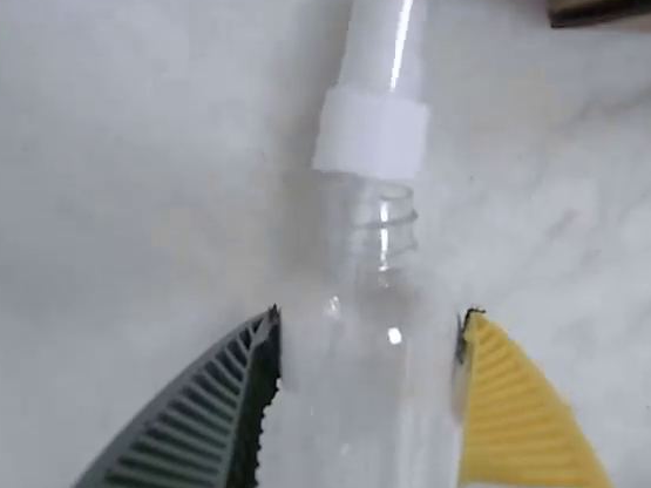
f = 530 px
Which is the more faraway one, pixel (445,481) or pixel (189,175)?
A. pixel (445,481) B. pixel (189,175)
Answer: A
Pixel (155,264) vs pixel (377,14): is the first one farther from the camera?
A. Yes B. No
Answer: A
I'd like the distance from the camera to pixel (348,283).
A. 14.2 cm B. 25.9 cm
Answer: A
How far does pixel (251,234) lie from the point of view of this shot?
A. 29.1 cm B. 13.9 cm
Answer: B
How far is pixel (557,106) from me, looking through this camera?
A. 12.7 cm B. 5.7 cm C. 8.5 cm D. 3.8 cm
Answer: A
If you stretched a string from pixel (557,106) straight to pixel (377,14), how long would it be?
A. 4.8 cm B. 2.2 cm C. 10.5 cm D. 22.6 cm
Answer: A
